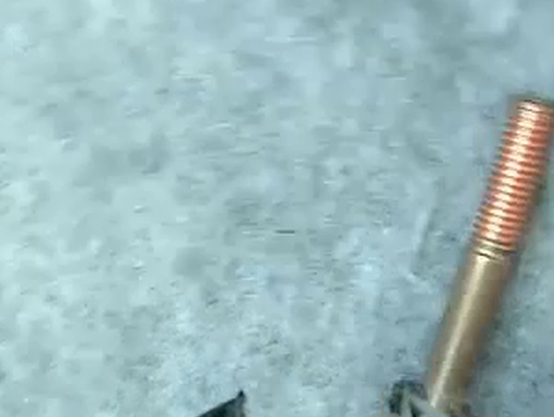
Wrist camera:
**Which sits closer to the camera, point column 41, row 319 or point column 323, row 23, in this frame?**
point column 323, row 23

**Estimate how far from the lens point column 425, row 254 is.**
16.8 centimetres

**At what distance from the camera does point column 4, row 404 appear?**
18.6 centimetres

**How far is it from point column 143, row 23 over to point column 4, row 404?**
9.1 centimetres

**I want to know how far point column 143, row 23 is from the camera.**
15.5 centimetres

